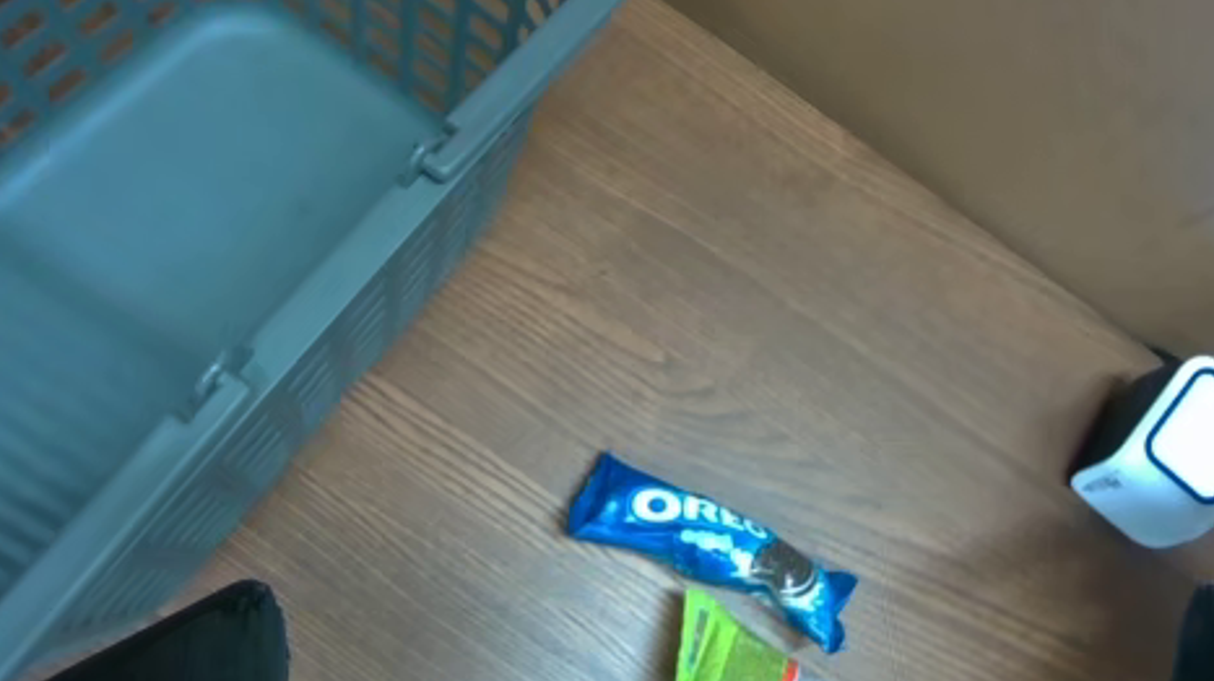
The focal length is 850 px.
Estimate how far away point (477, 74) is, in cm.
49.9
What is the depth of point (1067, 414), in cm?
67.4
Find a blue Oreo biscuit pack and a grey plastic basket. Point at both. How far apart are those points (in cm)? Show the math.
Blue Oreo biscuit pack: at (638, 513), depth ≈ 51.6 cm
Grey plastic basket: at (227, 58), depth ≈ 54.7 cm
Gap across the image ≈ 39.8 cm
Depth gap = 54.7 − 51.6 = 3.1 cm
Distance = √(gap across the image² + depth gap²) = √(39.8² + 3.1²) = 39.9 cm
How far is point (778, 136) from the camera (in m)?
0.67
